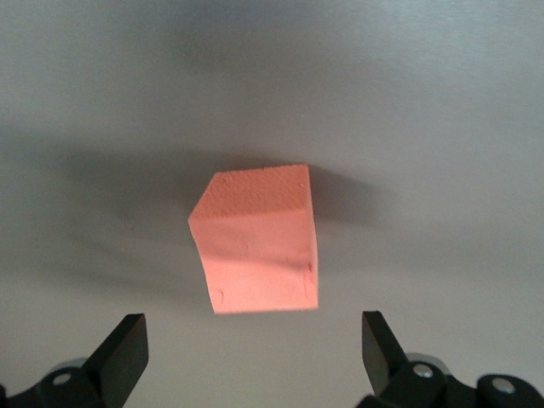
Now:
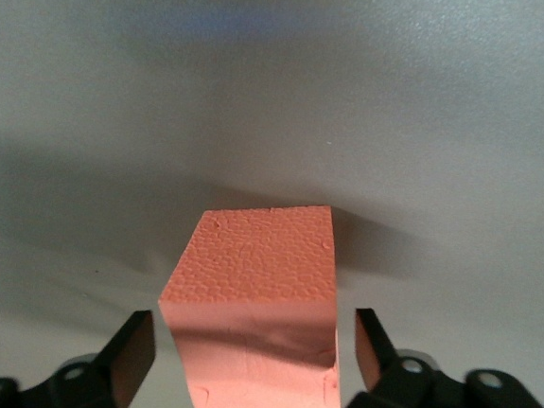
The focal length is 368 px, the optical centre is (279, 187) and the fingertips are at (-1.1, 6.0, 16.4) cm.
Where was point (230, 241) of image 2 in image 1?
[235, 188]
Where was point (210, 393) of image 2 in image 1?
[224, 294]
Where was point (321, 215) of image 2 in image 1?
[300, 169]
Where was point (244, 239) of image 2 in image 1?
[245, 185]
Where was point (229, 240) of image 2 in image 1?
[234, 187]
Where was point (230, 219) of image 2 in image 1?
[234, 176]
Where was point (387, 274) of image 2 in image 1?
[364, 224]
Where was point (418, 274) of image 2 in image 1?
[390, 223]
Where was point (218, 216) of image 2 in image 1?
[225, 175]
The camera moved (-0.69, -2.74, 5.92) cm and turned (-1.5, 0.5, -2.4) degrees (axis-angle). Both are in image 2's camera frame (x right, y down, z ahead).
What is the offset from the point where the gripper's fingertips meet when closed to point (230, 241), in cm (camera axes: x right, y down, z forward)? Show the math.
Match in image 1: (235, 188)
Lens distortion: small
Without the rotation = (235, 188) rotated by (1.5, -0.5, 2.4) degrees = (232, 176)
Disparity in y = 176 - 241 = -65 px
Pixels from centre = 176 - 187 = -11 px
Depth = (focal length * move down - pixels from centre * move ahead) / disparity = (368 * (-2.74) - (-11) * 5.92) / (-65) = (-1008.32 - (-65.12)) / (-65) = -943.2 / (-65) = 14.5 cm
Right of the camera = (x - centre x) * depth / focal length = (230 - 279) * 14.5 / 368 = -1.9 cm
Down from the camera = (y - centre y) * depth / focal length = (241 - 187) * 14.5 / 368 = 2.1 cm
Offset = (right, down, depth) - fingertips = (-1.9, 2.1, 14.5) - (-1.1, 6.0, 16.4) = (-0.8, -3.9, -1.9) cm
If I closed now, would that point be between the fingertips? no
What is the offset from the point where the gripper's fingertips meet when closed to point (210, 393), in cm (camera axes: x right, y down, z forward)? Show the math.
Match in image 1: (224, 294)
Lens distortion: small
Without the rotation = (224, 294) rotated by (1.5, -0.5, 2.4) degrees = (217, 281)
Disparity in y = 281 - 393 = -112 px
Pixels from centre = 281 - 187 = 94 px
Depth = (focal length * move down - pixels from centre * move ahead) / disparity = (368 * (-2.74) - 94 * 5.92) / (-112) = (-1008.32 - 556.48) / (-112) = -1564.8 / (-112) = 14.0 cm
Right of the camera = (x - centre x) * depth / focal length = (210 - 279) * 14.0 / 368 = -2.6 cm
Down from the camera = (y - centre y) * depth / focal length = (393 - 187) * 14.0 / 368 = 7.8 cm
Offset = (right, down, depth) - fingertips = (-2.6, 7.8, 14.0) - (-1.1, 6.0, 16.4) = (-1.5, 1.8, -2.4) cm
If I closed now, would that point be between the fingertips? maybe
